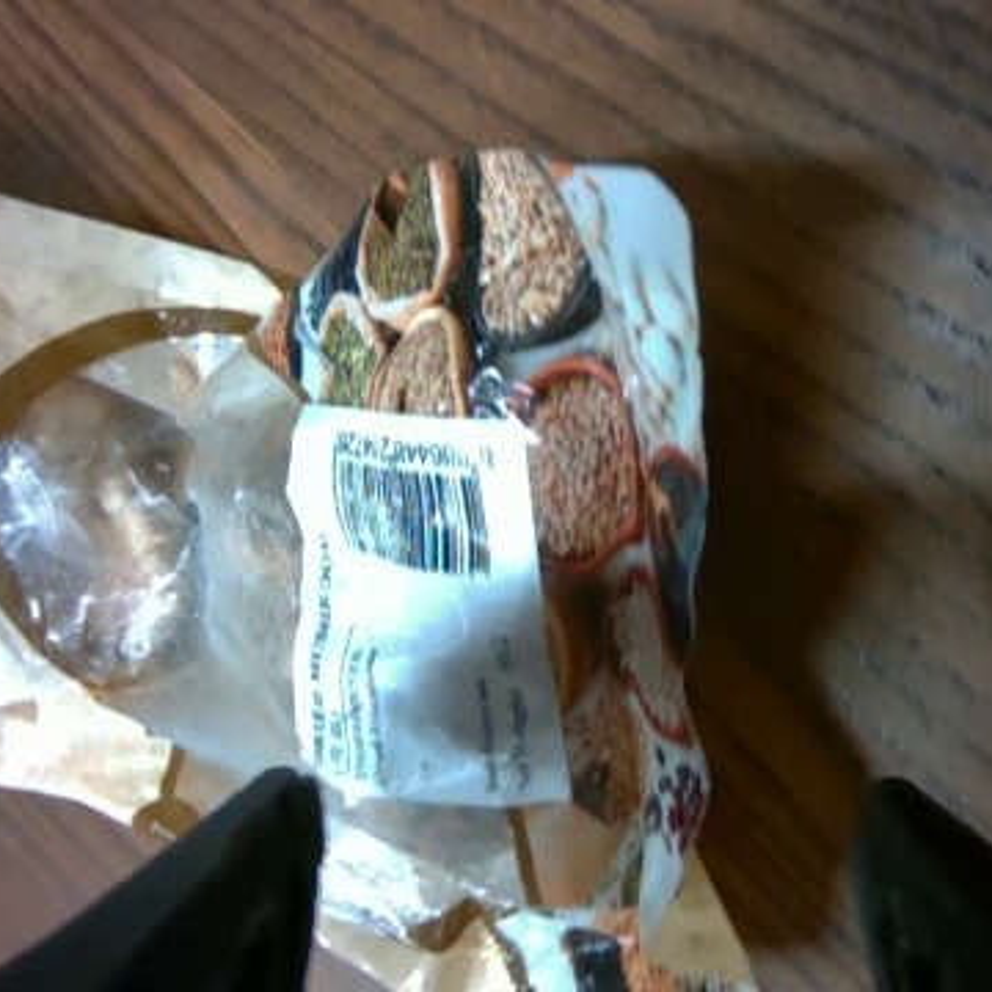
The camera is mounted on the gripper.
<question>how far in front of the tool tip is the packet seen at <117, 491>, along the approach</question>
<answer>58 mm.</answer>
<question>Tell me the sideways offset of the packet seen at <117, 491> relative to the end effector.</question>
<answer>Left: 80 mm.</answer>
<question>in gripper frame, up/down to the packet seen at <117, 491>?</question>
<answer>Up: 11 mm.</answer>
